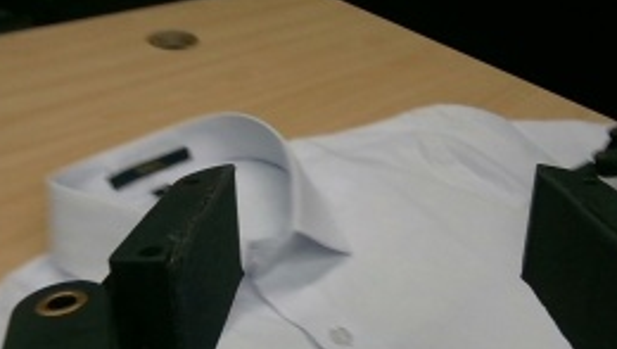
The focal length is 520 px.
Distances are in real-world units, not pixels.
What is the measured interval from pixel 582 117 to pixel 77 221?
0.448 meters

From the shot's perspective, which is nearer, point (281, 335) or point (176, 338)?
point (176, 338)

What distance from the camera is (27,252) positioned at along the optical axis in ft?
0.949

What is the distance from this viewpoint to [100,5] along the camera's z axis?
1184 millimetres

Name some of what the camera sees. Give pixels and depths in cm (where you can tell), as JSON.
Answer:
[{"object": "shirt collar", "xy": [200, 155]}, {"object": "small white button", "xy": [340, 338], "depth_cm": 25.6}]

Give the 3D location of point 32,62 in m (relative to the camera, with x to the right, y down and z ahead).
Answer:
(-0.237, -0.095, 0.464)

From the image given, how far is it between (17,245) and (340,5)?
489mm

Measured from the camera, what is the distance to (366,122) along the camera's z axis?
17.23 inches

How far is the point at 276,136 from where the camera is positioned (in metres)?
0.324

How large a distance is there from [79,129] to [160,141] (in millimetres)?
87

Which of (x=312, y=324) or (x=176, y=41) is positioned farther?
(x=176, y=41)

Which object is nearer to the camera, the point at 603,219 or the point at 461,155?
the point at 603,219

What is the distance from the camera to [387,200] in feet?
1.136

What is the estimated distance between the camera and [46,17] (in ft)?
3.322

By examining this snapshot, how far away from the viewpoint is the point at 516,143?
419mm

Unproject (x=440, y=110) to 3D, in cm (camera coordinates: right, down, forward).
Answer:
(11.3, -5.5, 43.8)

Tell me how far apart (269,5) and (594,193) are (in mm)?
596

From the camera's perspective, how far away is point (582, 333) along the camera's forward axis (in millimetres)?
84
